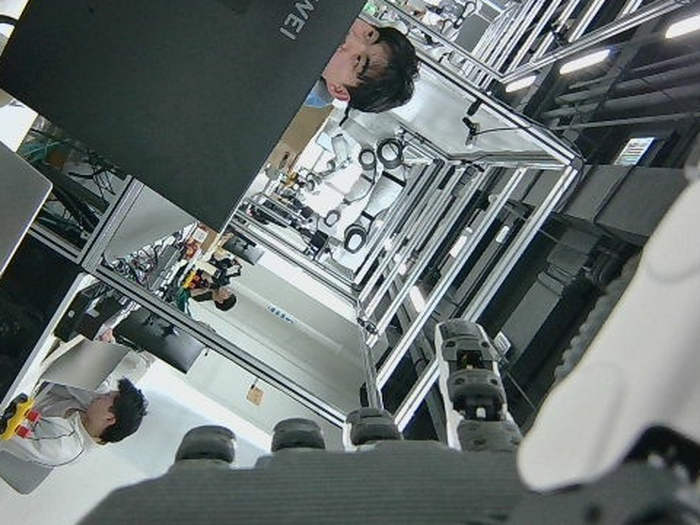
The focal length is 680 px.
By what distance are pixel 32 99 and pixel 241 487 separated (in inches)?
28.87

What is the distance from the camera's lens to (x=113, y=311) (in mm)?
2322

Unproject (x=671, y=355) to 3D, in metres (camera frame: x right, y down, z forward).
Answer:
(0.041, 0.012, 0.088)

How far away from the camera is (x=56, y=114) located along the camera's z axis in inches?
28.40

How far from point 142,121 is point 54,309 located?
1.662 m

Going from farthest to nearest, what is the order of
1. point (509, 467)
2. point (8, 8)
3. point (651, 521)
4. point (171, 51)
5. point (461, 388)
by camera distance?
1. point (8, 8)
2. point (171, 51)
3. point (461, 388)
4. point (509, 467)
5. point (651, 521)

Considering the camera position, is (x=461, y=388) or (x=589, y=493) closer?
(x=589, y=493)

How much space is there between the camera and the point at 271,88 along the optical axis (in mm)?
689

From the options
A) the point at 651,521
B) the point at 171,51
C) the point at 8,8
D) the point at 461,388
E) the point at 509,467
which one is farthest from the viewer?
the point at 8,8

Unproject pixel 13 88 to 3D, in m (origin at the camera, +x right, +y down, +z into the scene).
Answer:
(-0.371, -0.192, 0.725)

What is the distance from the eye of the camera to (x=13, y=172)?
2.639 feet

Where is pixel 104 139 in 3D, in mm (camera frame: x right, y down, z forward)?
(-265, -133, 714)

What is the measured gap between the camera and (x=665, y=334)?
0.089 metres

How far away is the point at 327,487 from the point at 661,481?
4.6 centimetres

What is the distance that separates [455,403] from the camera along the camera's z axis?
19.6cm

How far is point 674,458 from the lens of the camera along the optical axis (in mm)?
87

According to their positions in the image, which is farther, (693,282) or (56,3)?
(56,3)

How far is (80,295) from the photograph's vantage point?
222.4cm

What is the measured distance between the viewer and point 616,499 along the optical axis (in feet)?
0.279

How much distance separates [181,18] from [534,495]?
0.690 m

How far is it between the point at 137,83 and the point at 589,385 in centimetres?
69.2

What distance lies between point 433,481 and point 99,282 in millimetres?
2319
